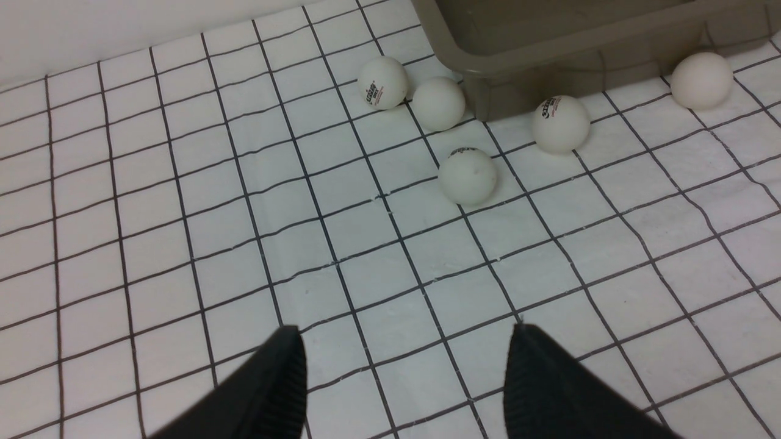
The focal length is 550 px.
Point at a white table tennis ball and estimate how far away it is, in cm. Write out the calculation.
Location: (562, 121)
Opposite edges: (532, 124), (590, 124)
Size in the image = 590 - 532 = 58 px
True size ≈ 3.9 cm
Distance from the camera = focal length * true size / size in the image = 550 * 3.9 / 58 = 37.0 cm
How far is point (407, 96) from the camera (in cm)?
45.0
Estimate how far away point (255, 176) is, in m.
0.424
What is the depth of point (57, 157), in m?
0.452
